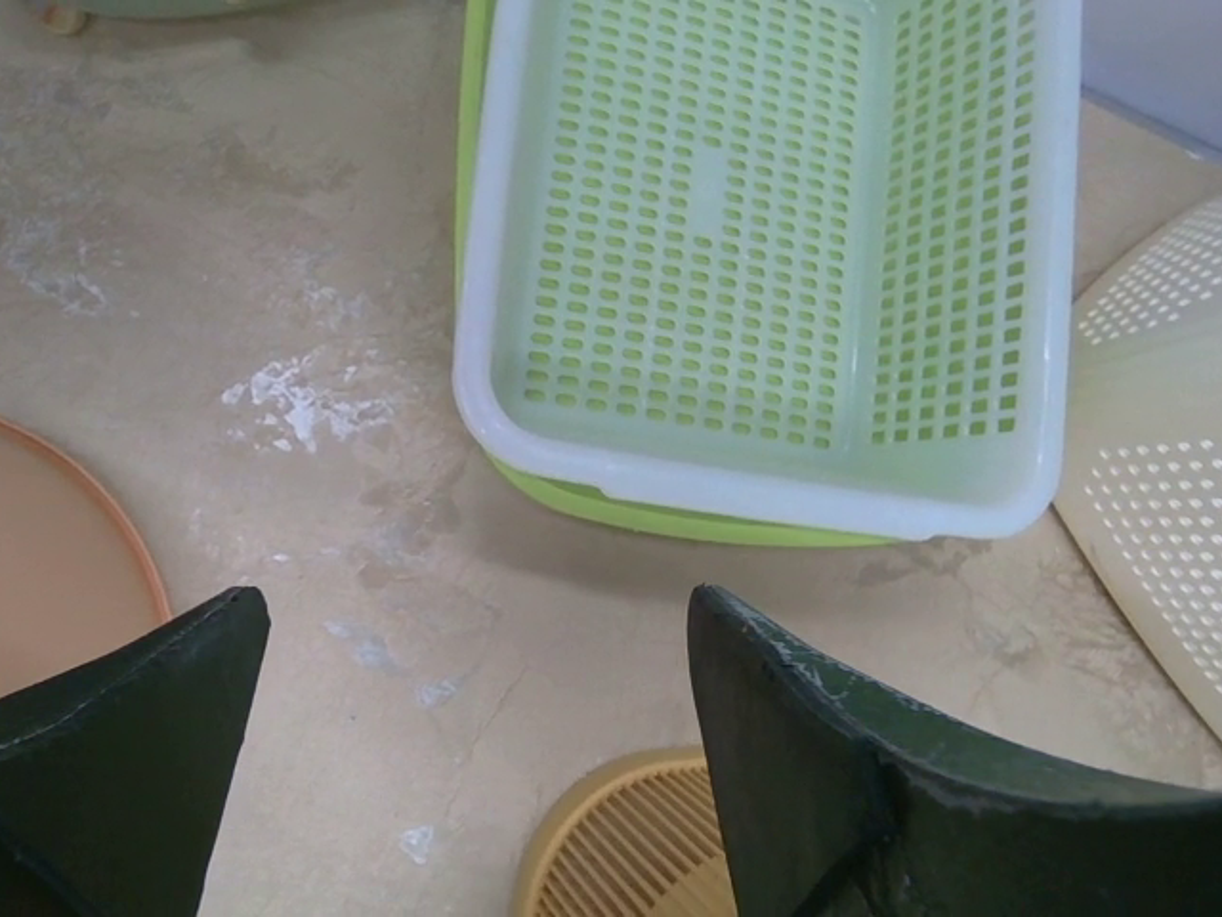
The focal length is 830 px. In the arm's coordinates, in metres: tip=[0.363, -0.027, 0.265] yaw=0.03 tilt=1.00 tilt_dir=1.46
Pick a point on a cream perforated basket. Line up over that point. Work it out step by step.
Cream perforated basket: pixel (1186, 505)
Spot straight below the gripper: (389, 588)
Gap right in the picture ≈ 0.373 m
Gap up in the picture ≈ 0.040 m
Picture right, in the arm's axes = (cos(yaw), sin(yaw)) = (cos(0.03), sin(0.03)) = (1.000, 0.030)
Picture up, in the arm's axes = (-sin(yaw), cos(yaw)) = (-0.030, 1.000)
Move = gap right × picture right + gap up × picture up = 0.373 × (1.000, 0.030) + 0.040 × (-0.030, 1.000) = (0.372, 0.051) m
Goal = tip + move = (0.363, -0.027) + (0.372, 0.051) = (0.735, 0.024) m
Distance to move = √(0.372² + 0.051²) = 0.375 m
Lined up to begin with (within 0.02 m)? 0.375 ≥ 0.02, so no
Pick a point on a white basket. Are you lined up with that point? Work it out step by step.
White basket: pixel (764, 300)
Spot straight below the gripper: (389, 588)
Gap right in the picture ≈ 0.193 m
Gap up in the picture ≈ 0.150 m
Picture right, in the arm's axes = (cos(yaw), sin(yaw)) = (cos(0.03), sin(0.03)) = (1.000, 0.030)
Picture up, in the arm's axes = (-sin(yaw), cos(yaw)) = (-0.030, 1.000)
Move = gap right × picture right + gap up × picture up = 0.193 × (1.000, 0.030) + 0.150 × (-0.030, 1.000) = (0.189, 0.156) m
Goal = tip + move = (0.363, -0.027) + (0.189, 0.156) = (0.552, 0.129) m
Distance to move = √(0.189² + 0.156²) = 0.245 m
Lined up (within 0.02 m)? 0.245 ≥ 0.02, so no
